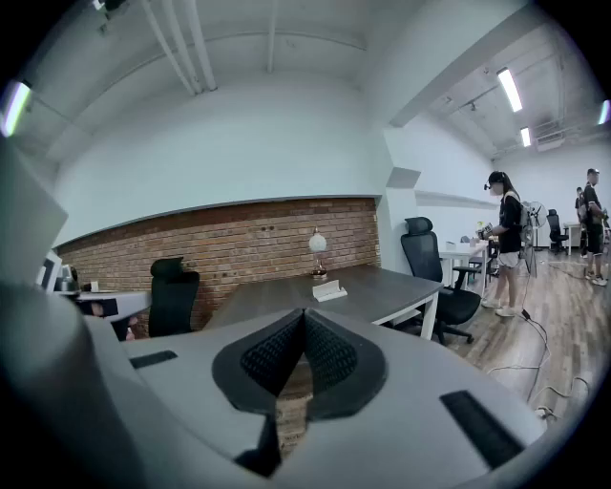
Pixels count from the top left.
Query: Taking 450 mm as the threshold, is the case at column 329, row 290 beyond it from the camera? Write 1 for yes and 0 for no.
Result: 1
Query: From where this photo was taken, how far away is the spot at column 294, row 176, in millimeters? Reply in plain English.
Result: The spot at column 294, row 176 has a depth from the camera of 1101 mm.
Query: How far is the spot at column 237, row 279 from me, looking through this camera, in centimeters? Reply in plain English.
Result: In camera coordinates, the spot at column 237, row 279 has a depth of 113.9 cm.
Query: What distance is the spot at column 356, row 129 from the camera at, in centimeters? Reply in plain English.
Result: Relative to the camera, the spot at column 356, row 129 sits at a depth of 122.9 cm.
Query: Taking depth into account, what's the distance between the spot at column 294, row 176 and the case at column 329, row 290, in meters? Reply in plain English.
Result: The case at column 329, row 290 lies at a distance from the spot at column 294, row 176 of about 0.898 m.
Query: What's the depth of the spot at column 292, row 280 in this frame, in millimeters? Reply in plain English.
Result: The camera is separated from the spot at column 292, row 280 by 1127 mm.
